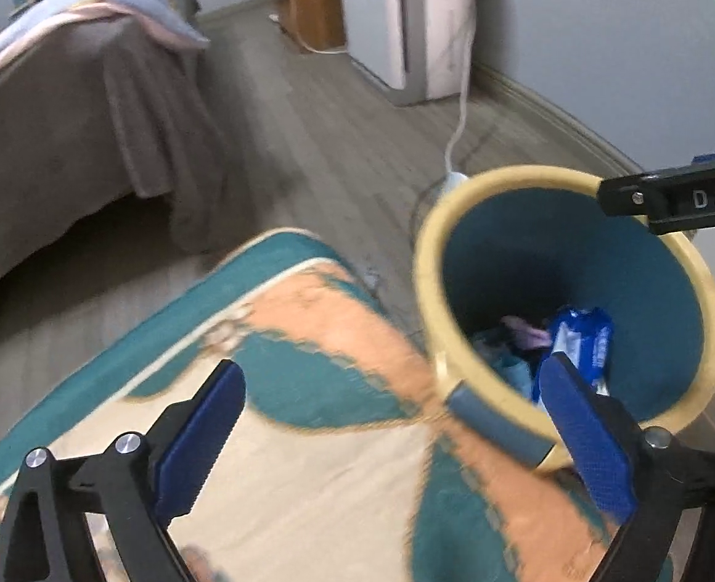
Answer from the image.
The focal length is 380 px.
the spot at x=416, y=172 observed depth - 0.739 metres
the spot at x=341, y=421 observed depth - 0.231 metres
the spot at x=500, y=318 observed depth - 0.424 metres
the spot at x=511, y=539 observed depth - 0.169 metres
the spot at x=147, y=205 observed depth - 0.800 metres
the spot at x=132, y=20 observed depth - 0.412 metres
